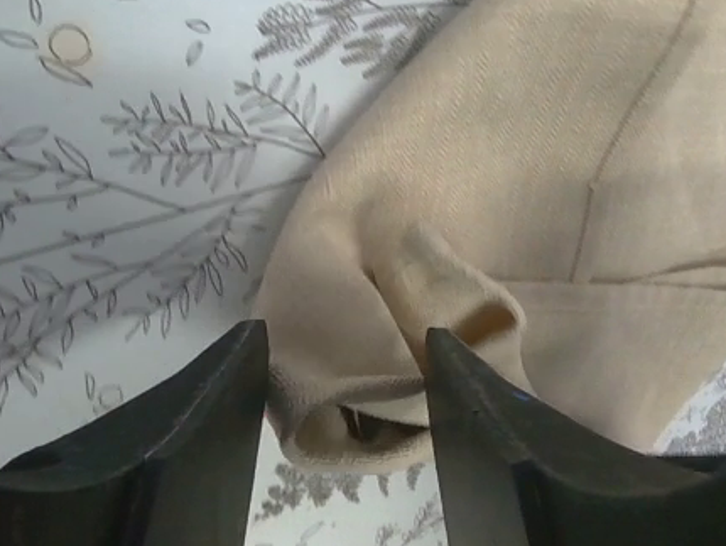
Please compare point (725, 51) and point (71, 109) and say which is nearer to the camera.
point (71, 109)
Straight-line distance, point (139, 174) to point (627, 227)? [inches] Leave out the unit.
6.8
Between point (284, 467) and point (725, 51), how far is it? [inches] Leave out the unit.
8.1
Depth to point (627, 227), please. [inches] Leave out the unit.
9.4
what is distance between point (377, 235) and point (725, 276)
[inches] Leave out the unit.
7.6
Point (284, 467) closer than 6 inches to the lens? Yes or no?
No
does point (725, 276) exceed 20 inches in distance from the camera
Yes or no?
No
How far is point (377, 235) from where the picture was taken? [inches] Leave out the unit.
6.9
